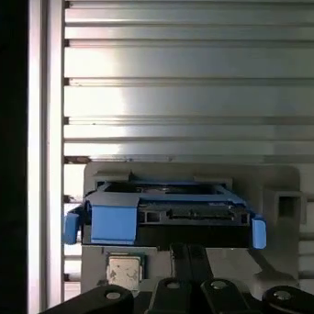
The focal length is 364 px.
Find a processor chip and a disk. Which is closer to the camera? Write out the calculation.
Processor chip: pixel (125, 270), depth ≈ 34.4 cm
Disk: pixel (164, 213), depth ≈ 21.4 cm
Depths: 21.4 < 34.4
Closer to the camera: disk
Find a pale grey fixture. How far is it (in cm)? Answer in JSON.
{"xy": [284, 178], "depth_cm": 36.6}
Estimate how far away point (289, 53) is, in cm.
37.4
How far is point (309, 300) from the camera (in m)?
0.10
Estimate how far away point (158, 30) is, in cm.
37.2
